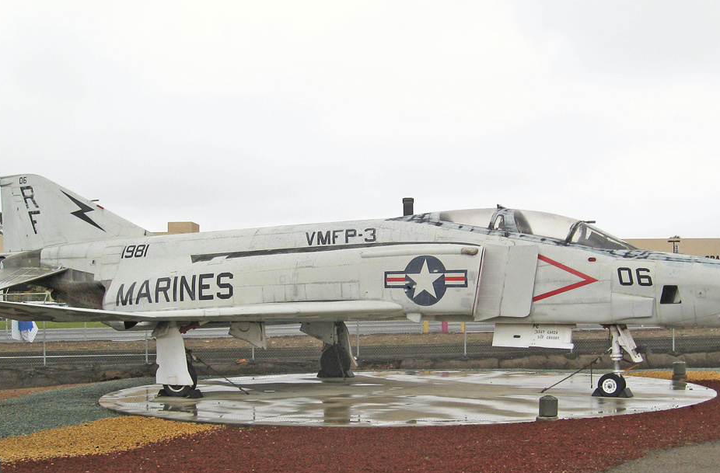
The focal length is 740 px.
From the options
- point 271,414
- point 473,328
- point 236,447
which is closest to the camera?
point 236,447

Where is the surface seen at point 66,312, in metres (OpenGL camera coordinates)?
(-5.12, -1.33, -13.02)

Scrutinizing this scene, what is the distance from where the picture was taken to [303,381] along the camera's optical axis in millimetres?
16217

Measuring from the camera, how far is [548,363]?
1950cm

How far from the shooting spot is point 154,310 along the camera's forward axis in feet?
48.2

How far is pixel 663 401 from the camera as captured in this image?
1164 centimetres

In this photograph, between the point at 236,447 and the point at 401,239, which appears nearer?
the point at 236,447

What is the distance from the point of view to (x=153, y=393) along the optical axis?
577 inches

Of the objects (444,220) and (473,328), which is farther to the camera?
(473,328)

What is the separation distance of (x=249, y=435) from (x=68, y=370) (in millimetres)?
10934

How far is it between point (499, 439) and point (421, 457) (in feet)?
4.38

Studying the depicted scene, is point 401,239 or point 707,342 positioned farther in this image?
point 707,342

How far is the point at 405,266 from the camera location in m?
13.0

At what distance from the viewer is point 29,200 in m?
17.2

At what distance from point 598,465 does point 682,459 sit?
37.3 inches

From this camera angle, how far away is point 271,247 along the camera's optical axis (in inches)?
573

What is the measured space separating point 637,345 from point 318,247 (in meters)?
13.3

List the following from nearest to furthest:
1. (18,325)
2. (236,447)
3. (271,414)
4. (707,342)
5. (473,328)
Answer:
1. (236,447)
2. (271,414)
3. (18,325)
4. (707,342)
5. (473,328)

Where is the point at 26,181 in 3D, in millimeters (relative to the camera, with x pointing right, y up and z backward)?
(-7747, 1281, -17397)

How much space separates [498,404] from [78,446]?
628cm

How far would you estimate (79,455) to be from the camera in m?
8.59

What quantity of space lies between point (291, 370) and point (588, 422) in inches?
400

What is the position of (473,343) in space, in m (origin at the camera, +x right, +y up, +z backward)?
(4.04, -3.81, -26.18)
